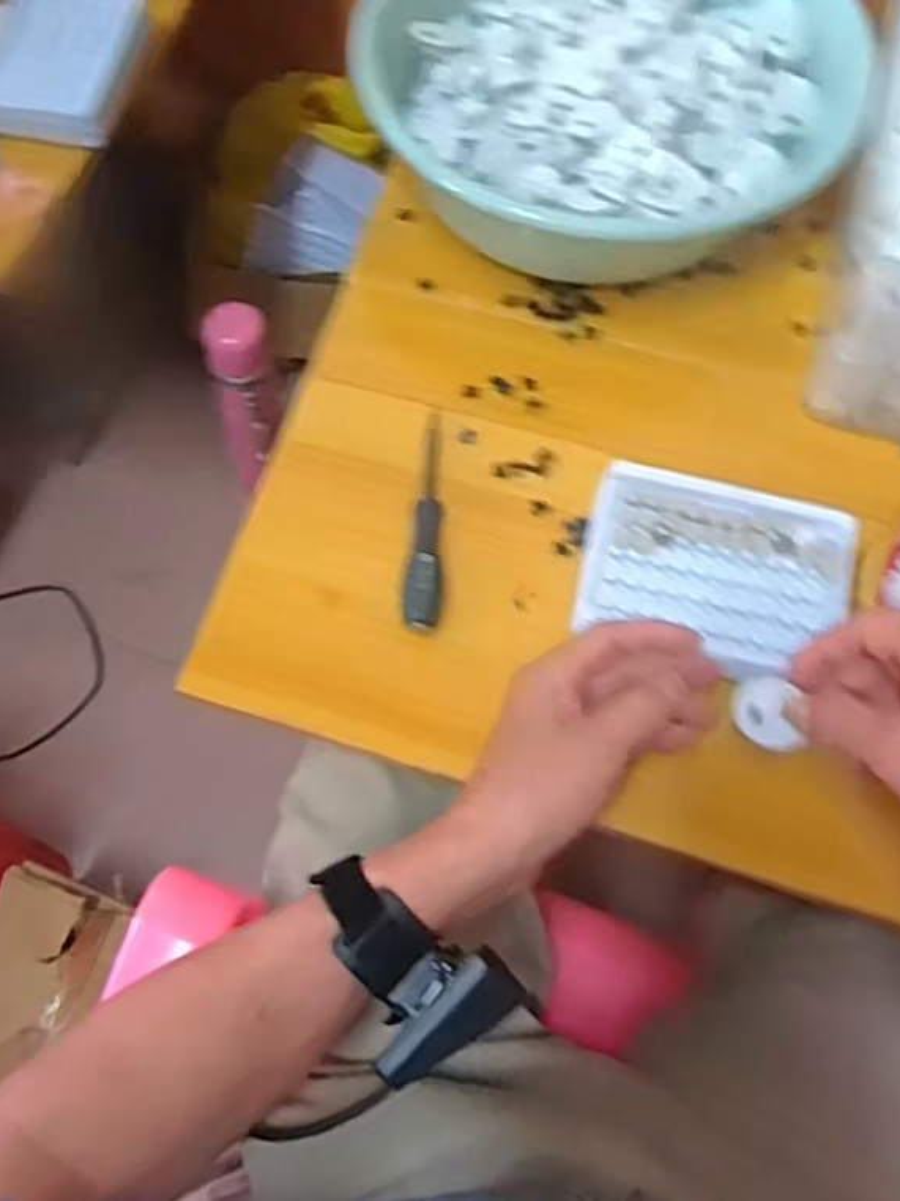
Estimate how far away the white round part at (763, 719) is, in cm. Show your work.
Edges: (771, 676), (771, 752)
Real size: about 3.4 cm
Size in pixels = 752 - 676 = 76 px
Focal length: about 930 px
Depth = focal length * real size / size in pixels = 930 * 3.4 / 76 = 41.6 cm
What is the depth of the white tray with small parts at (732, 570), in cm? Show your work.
Edges: (581, 546), (850, 610)
Real size: about 14.8 cm
Size in pixels = sqrt((850 - 581)^2 + (610 - 546)^2) = 277 px
Depth = focal length * real size / size in pixels = 930 * 14.8 / 277 = 49.7 cm
